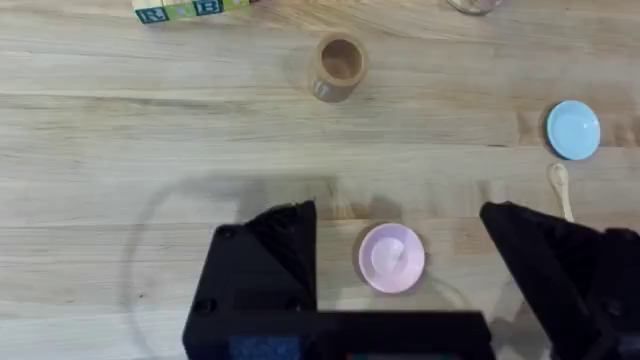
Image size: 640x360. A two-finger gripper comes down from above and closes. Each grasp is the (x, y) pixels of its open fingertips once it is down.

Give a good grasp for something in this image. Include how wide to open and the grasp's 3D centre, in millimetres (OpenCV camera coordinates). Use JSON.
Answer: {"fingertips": [[304, 52], [366, 88]], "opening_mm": 80, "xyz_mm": [21, -127, 409]}

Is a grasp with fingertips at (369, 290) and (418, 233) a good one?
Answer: Yes

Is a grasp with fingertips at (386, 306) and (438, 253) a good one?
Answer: No

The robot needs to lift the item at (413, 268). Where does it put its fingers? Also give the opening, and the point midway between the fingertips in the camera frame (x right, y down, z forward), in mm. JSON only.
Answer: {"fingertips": [[379, 294], [399, 220]], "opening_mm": 90, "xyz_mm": [85, 86, 429]}

